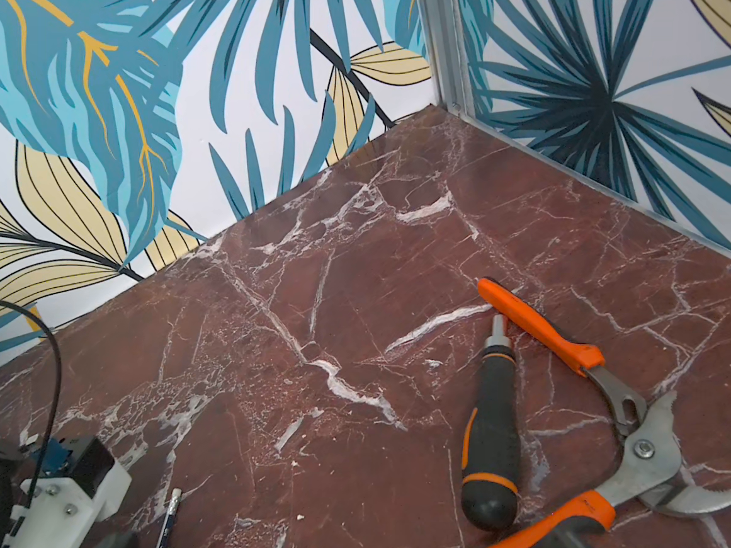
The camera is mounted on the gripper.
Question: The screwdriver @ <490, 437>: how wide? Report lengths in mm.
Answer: Close to 29mm.

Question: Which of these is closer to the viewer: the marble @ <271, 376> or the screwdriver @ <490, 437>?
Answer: It's the screwdriver.

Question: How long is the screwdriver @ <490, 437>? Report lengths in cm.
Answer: It measures roughly 15.4cm.

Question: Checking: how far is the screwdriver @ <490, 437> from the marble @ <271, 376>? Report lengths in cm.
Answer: That's roughly 21.4cm.

